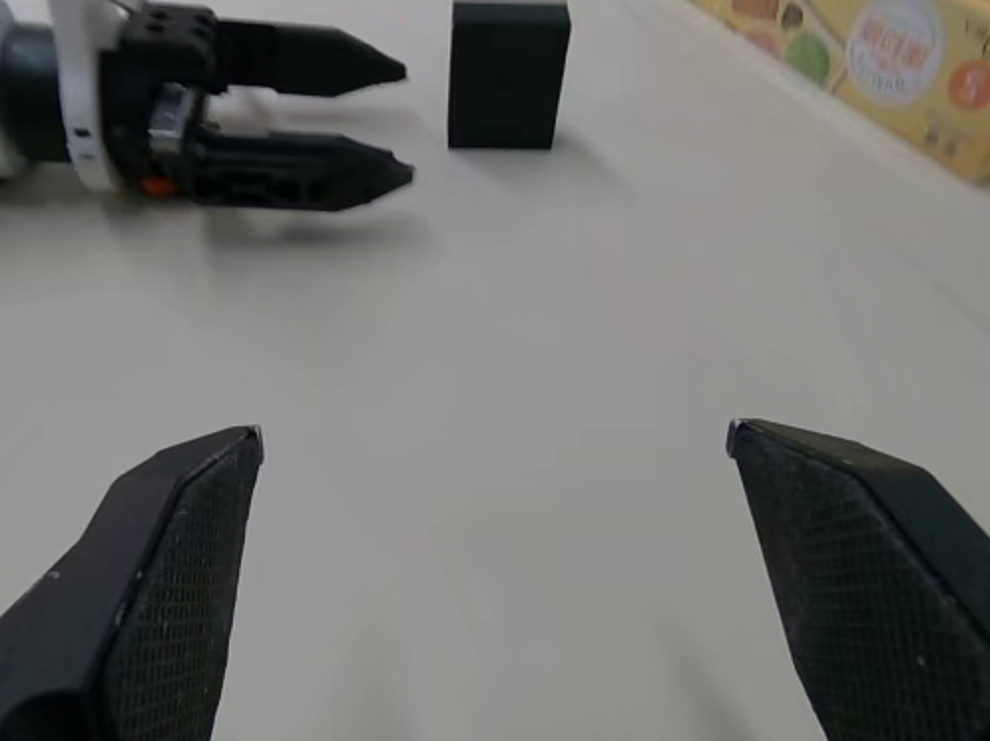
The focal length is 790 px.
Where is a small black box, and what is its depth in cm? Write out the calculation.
Pixel: (510, 44)
Endpoints: (452, 74), (563, 77)
Size in the image = √((563 - 452)² + (77 - 74)²) = 111 px
Real size ≈ 4.3 cm
Distance = focal length × real size / size in the image = 790 × 4.3 / 111 = 30.6 cm
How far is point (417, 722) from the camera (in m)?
0.160
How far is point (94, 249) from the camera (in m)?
0.270
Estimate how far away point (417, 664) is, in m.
0.169
